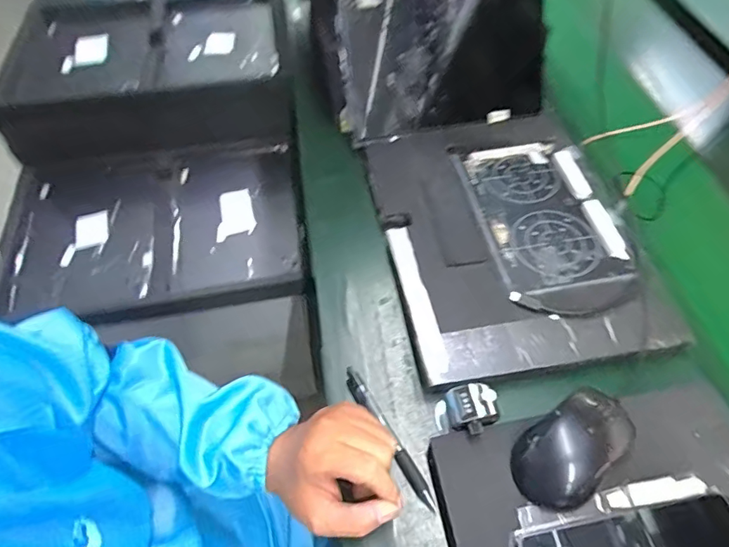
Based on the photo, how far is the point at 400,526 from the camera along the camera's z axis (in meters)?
0.413

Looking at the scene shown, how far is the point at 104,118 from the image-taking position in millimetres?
731

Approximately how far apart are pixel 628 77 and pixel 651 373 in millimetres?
525

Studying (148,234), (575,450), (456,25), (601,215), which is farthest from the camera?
(148,234)

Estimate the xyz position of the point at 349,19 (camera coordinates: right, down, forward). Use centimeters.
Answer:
(-1.8, -31.1, 58.9)

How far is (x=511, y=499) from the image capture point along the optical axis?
0.396 m

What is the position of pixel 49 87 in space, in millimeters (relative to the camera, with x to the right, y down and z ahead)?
(-454, -270, 699)

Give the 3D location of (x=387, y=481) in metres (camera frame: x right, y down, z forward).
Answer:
(0.017, 0.154, 0.371)

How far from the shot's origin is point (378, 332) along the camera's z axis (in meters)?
0.505

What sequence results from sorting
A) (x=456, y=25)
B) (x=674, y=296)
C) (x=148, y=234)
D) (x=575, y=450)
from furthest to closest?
(x=148, y=234) → (x=456, y=25) → (x=674, y=296) → (x=575, y=450)

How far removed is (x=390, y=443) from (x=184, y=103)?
2.038ft

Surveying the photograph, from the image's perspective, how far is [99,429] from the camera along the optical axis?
1.350 feet

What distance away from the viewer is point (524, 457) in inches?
15.80

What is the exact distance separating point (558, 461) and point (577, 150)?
15.30 inches

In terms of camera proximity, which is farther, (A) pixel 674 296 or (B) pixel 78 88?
(B) pixel 78 88

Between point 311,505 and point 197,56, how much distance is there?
27.49 inches

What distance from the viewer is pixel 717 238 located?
0.535 meters

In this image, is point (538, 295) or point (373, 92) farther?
point (373, 92)

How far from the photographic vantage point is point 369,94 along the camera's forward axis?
2.092ft

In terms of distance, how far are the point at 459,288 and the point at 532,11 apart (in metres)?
0.383

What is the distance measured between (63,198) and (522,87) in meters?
0.702

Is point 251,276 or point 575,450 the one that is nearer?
point 575,450

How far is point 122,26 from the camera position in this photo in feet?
2.626
